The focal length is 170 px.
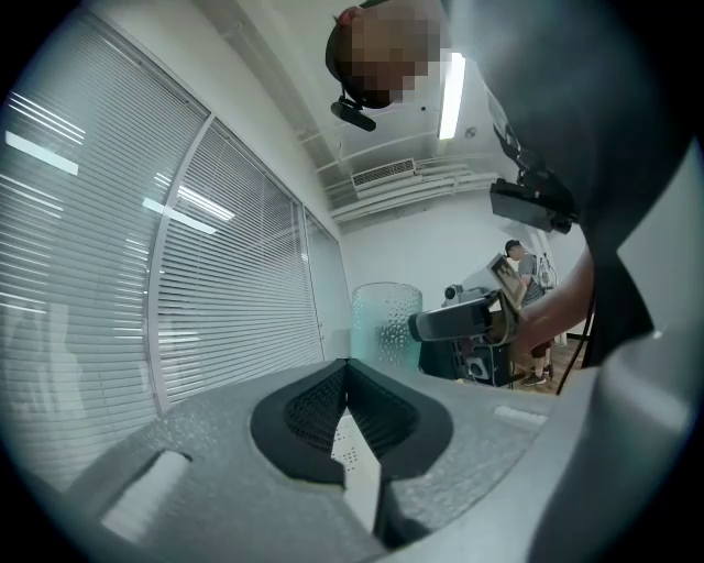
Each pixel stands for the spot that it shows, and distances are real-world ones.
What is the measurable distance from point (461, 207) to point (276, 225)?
2.95m

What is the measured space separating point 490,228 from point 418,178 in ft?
4.96

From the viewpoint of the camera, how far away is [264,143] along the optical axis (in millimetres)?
1054

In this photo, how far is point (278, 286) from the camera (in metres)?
0.99

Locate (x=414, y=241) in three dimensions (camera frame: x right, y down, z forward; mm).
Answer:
(1075, -605, 2569)

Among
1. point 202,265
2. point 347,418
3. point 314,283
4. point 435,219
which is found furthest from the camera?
point 435,219

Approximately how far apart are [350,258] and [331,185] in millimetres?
1287

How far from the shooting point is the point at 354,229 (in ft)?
9.47

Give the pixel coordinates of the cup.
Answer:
[385, 319]

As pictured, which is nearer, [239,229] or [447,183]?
[239,229]

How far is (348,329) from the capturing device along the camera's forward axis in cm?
204.4

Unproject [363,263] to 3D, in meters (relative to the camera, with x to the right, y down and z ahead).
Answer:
(0.252, -0.248, 2.707)

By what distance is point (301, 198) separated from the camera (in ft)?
5.20

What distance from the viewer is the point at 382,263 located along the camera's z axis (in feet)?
8.64

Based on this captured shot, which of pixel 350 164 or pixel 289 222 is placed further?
pixel 350 164

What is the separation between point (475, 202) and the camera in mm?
2374

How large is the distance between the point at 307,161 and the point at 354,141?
2.377 ft

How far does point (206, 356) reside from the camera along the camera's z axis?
459 millimetres
